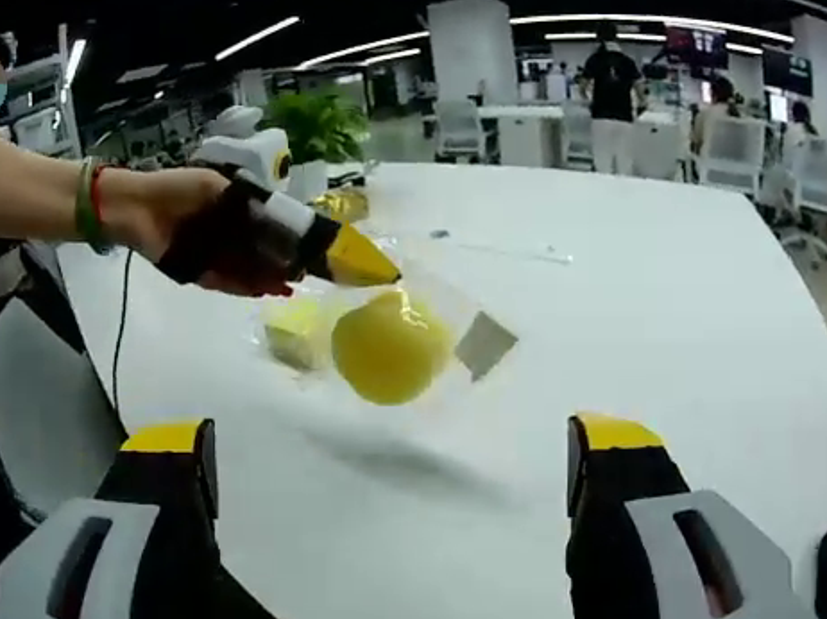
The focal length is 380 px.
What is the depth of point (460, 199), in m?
0.92
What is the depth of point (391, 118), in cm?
494.8
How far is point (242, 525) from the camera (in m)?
0.23
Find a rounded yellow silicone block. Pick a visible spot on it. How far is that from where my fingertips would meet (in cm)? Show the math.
Where the fingertips would meet: at (423, 412), depth ≈ 12.8 cm
Rounded yellow silicone block: at (391, 344), depth ≈ 24.2 cm
Forward = object depth - fingertip depth = 24.2 - 12.8 = 11.4 cm
Right of the fingertips ≈ -1.2 cm
Down from the fingertips ≈ 0.1 cm
Straight-line distance = √(forward² + right² + down²) = √(11.4² + (-1.2)² + 0.1²) = 11.5 cm
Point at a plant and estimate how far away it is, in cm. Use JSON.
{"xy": [323, 124], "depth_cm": 91.1}
